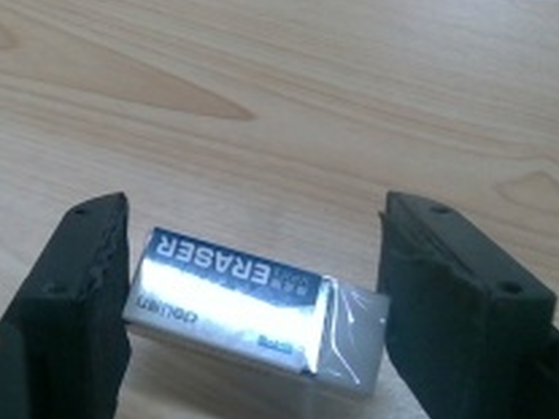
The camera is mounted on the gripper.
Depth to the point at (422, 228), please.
about 3.5 inches
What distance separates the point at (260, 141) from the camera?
about 6.0 inches
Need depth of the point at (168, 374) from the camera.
about 4.9 inches
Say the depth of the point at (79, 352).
about 2.7 inches
